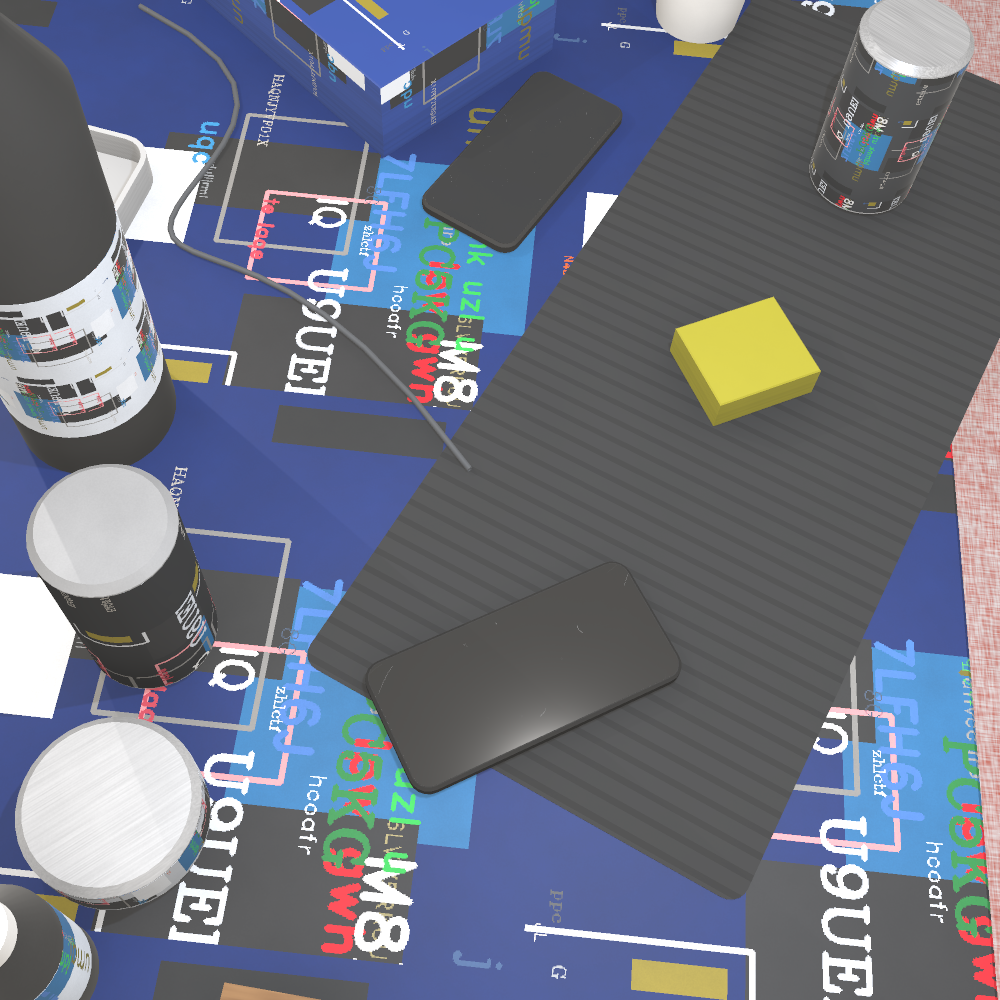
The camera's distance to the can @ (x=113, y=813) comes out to 590 millimeters.
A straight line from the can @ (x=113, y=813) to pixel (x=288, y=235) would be 375 millimeters long.
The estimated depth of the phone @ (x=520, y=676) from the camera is 658 millimeters.
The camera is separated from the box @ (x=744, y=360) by 739 millimeters.
